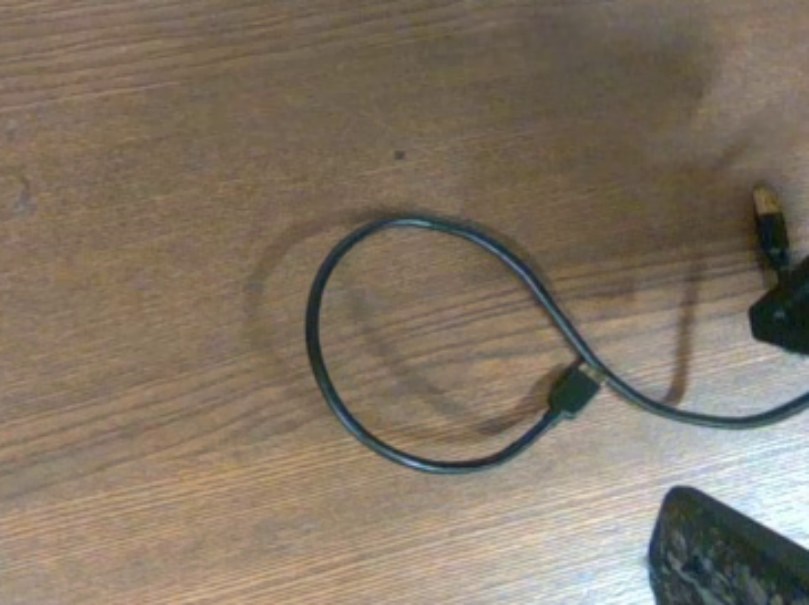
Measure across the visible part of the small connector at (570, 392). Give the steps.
Physical span ≈ 2.7 cm
Endpoints: (551, 412), (592, 371)
Span in pixels = sqrt((592 - 551)^2 + (412 - 371)^2) = 58 px
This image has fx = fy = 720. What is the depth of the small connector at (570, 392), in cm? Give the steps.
Depth = focal length * physical span / span in pixels = 720 * 2.7 / 58 = 33.5 cm
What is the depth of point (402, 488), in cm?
32.3
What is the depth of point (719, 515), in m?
0.084
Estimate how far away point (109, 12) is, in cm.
34.5
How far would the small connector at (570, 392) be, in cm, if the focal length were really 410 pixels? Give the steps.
Depth = focal length * physical span / span in pixels = 410 * 2.7 / 58 = 19.1 cm
